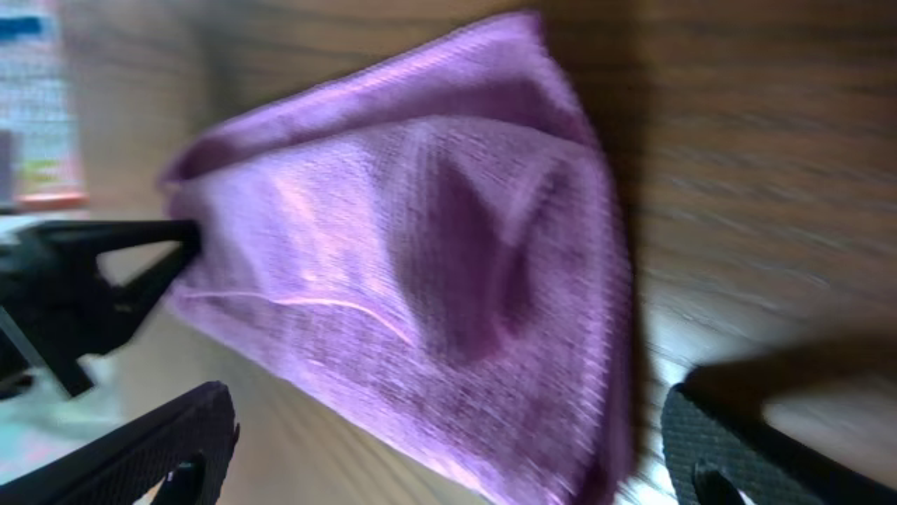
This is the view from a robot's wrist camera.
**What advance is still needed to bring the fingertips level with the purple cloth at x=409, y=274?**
2.8 centimeters

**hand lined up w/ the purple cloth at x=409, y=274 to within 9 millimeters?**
nope

